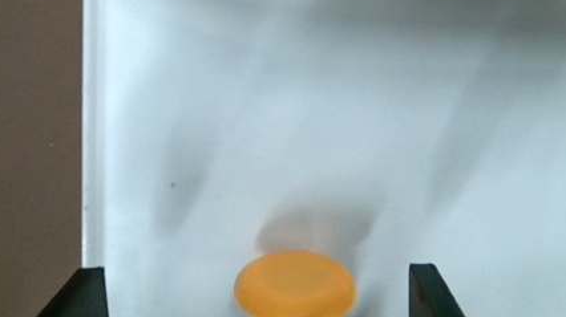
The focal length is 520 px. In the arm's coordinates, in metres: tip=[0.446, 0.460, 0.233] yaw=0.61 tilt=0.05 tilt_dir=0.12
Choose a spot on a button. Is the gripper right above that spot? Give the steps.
Button: at (291, 295)
Where the gripper would land: (257, 273)
Error right in the image ≈ 0.010 m
Error up in the image ≈ -0.002 m
Image right, in the arm's axes = (cos(yaw), sin(yaw)) = (cos(0.61), sin(0.61)) = (0.820, 0.573)
Image up, in the arm's axes = (-sin(yaw), cos(yaw)) = (-0.573, 0.820)
Move = error right × image right + error up × image up = 0.010 × (0.820, 0.573) + (-0.002) × (-0.573, 0.820) = (0.009, 0.004) m
Goal = tip + move = (0.446, 0.460) + (0.009, 0.004) = (0.455, 0.464) m
Length of the move = √(0.009² + 0.004²) = 0.010 m
Lined up (within 0.02 m)? 0.010 < 0.02, so yes
